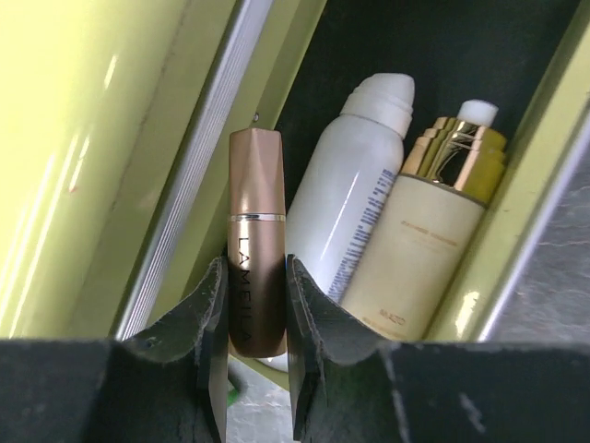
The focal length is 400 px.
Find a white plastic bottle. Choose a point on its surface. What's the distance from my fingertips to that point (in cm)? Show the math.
Where the fingertips would meet: at (260, 267), depth ≈ 15.0 cm
White plastic bottle: at (354, 165), depth ≈ 19.0 cm
Forward = object depth - fingertip depth = 19.0 - 15.0 = 4.0 cm
Right of the fingertips ≈ 4.4 cm
Down from the fingertips ≈ -4.4 cm
Distance = √(forward² + right² + down²) = √(4.0² + 4.4² + (-4.4)²) = 7.4 cm
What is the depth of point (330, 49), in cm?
23.6
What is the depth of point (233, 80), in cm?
13.3
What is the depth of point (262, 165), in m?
0.135
